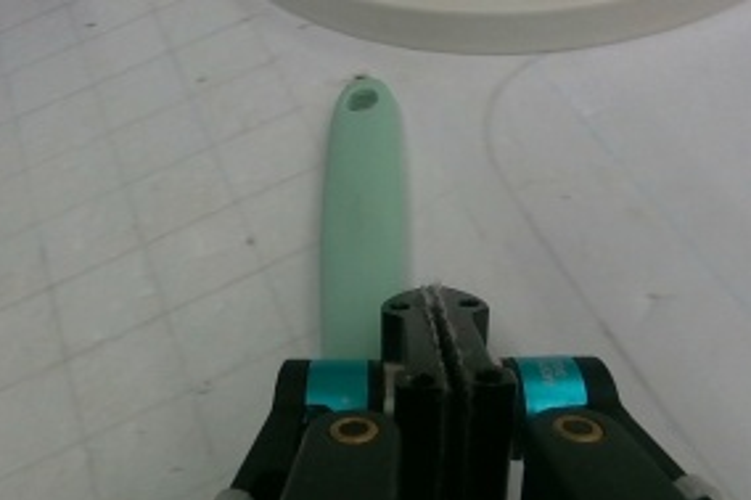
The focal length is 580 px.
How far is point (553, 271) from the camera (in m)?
0.116
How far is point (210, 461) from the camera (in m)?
0.111
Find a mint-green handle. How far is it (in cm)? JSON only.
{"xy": [363, 252], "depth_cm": 12.2}
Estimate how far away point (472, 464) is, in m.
0.077
